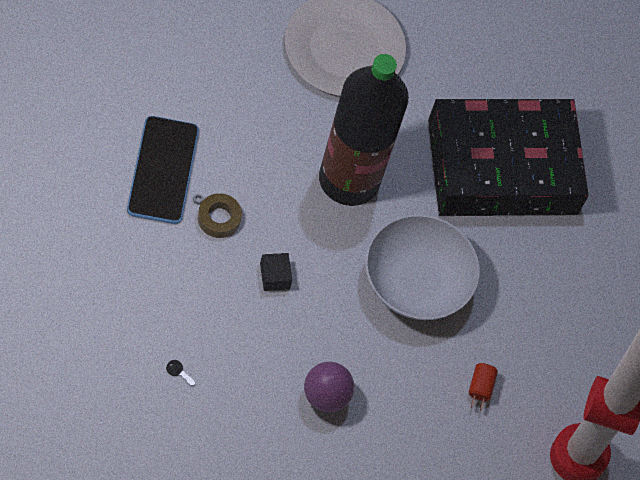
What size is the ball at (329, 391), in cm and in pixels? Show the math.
Physical span ≈ 6.4 cm
Edges: (329, 362), (329, 411)
Span in the image = 411 - 362 = 49 px
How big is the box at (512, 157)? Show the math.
Physical span ≈ 21.0 cm
Edges: (432, 157), (582, 157)
Span in the image = 582 - 432 = 150 px
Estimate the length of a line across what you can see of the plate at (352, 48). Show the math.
Physical span ≈ 17.4 cm
Edges: (286, 48), (405, 48)
Span in the image = 405 - 286 = 119 px
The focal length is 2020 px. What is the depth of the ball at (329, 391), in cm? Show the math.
Depth = focal length · physical span / span in the image = 2020 · 6.4 / 49 = 263.8 cm
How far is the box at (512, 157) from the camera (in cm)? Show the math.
Depth = focal length · physical span / span in the image = 2020 · 21.0 / 150 = 282.8 cm
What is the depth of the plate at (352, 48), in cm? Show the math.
Depth = focal length · physical span / span in the image = 2020 · 17.4 / 119 = 295.4 cm
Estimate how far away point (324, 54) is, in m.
2.921
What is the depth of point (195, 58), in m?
2.894
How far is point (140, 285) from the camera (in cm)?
272.5
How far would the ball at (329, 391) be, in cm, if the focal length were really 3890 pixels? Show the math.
Depth = focal length · physical span / span in the image = 3890 · 6.4 / 49 = 508.1 cm
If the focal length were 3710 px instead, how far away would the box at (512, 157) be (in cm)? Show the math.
Depth = focal length · physical span / span in the image = 3710 · 21.0 / 150 = 519.4 cm
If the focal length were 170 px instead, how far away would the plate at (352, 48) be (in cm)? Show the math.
Depth = focal length · physical span / span in the image = 170 · 17.4 / 119 = 24.9 cm
